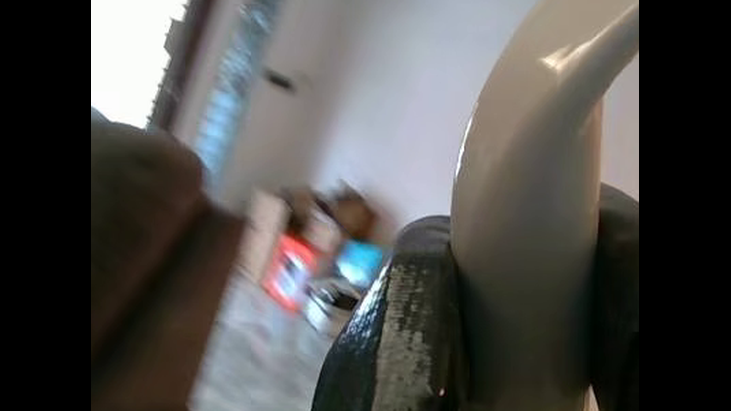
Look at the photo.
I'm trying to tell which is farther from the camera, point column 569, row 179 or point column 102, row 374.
point column 102, row 374
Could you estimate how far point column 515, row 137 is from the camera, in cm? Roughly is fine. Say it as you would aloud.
six centimetres
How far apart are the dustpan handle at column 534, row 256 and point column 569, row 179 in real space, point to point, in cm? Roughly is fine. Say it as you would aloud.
one centimetre
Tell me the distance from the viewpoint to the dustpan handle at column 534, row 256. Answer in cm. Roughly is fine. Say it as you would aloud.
seven centimetres
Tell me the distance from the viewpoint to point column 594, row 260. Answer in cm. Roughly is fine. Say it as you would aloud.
seven centimetres
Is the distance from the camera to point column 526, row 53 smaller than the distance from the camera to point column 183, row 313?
yes
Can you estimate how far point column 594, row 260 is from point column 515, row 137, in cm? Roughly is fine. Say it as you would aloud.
two centimetres
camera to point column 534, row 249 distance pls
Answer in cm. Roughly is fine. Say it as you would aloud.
seven centimetres
